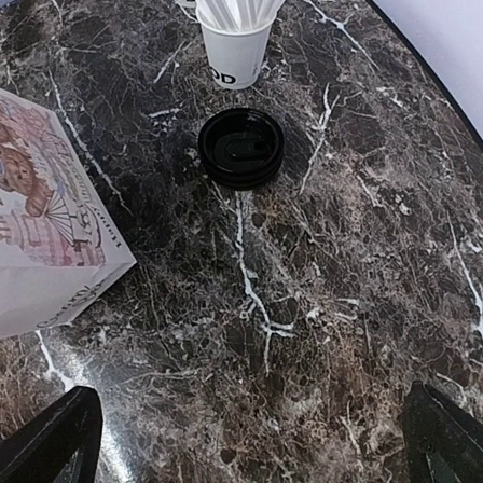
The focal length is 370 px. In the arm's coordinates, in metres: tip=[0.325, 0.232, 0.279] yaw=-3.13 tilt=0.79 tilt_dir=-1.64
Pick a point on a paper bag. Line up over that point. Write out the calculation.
Paper bag: pixel (19, 245)
Where the gripper would land: (233, 369)
Offset right in the image ≈ -0.153 m
Offset up in the image ≈ 0.081 m
Image right, in the arm's axes = (cos(yaw), sin(yaw)) = (cos(-3.13), sin(-3.13)) = (-1.000, -0.012)
Image up, in the arm's axes = (-sin(yaw), cos(yaw)) = (0.012, -1.000)
Move = offset right * image right + offset up * image up = -0.153 * (-1.000, -0.012) + 0.081 * (0.012, -1.000) = (0.154, -0.079) m
Target = tip + move = (0.325, 0.232) + (0.154, -0.079) = (0.479, 0.153) m
Distance to move = sqrt(0.154^2 + (-0.079)^2) = 0.173 m
Already lined up (within 0.02 m)? 0.173 >= 0.02, so no
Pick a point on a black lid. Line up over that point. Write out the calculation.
Black lid: pixel (240, 140)
Where the gripper would land: (233, 369)
Offset right in the image ≈ 0.007 m
Offset up in the image ≈ 0.236 m
Image right, in the arm's axes = (cos(yaw), sin(yaw)) = (cos(-3.13), sin(-3.13)) = (-1.000, -0.012)
Image up, in the arm's axes = (-sin(yaw), cos(yaw)) = (0.012, -1.000)
Move = offset right * image right + offset up * image up = 0.007 * (-1.000, -0.012) + 0.236 * (0.012, -1.000) = (-0.004, -0.236) m
Target = tip + move = (0.325, 0.232) + (-0.004, -0.236) = (0.321, -0.004) m
Distance to move = sqrt((-0.004)^2 + (-0.236)^2) = 0.236 m
Already lined up (within 0.02 m)? 0.236 >= 0.02, so no
